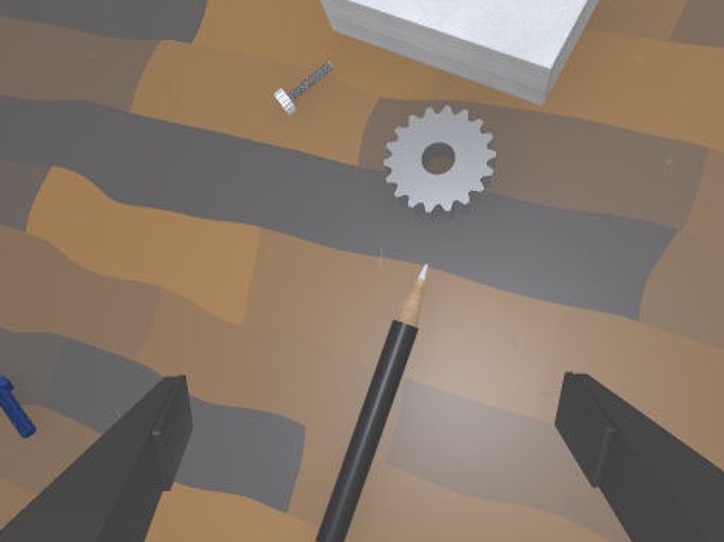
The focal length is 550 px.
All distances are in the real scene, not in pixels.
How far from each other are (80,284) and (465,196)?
157 millimetres

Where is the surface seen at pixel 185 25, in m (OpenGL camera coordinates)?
(-0.074, 0.102, -0.234)

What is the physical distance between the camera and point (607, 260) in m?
0.18

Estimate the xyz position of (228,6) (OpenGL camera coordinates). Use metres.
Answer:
(-0.055, 0.108, -0.231)

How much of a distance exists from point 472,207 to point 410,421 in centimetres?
7.6

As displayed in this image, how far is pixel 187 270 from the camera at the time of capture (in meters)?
0.21

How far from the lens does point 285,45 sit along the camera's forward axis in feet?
0.73

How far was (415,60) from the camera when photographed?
0.21 meters

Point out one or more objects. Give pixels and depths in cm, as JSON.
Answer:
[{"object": "gear", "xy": [432, 145], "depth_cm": 19.0}, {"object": "pen", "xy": [367, 436], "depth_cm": 17.6}, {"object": "bolt", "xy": [302, 88], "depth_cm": 21.0}, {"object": "block", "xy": [470, 3], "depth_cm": 18.2}]

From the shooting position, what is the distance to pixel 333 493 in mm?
176

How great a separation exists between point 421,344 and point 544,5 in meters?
0.11

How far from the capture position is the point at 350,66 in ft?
0.70

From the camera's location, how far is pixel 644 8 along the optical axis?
0.20 meters

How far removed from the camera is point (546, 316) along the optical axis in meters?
0.18
